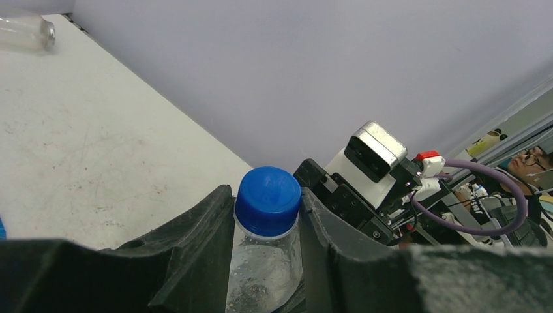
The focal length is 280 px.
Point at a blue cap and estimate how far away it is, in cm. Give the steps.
Location: (269, 192)
Edges: (260, 236), (275, 167)
Apparent size = sqrt((275 - 260)**2 + (236 - 167)**2) = 71 px
True size ~ 3.2 cm
Distance = focal length * true size / apparent size = 280 * 3.2 / 71 = 12.6 cm
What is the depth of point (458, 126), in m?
0.705
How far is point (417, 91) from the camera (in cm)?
67.4
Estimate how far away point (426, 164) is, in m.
0.239
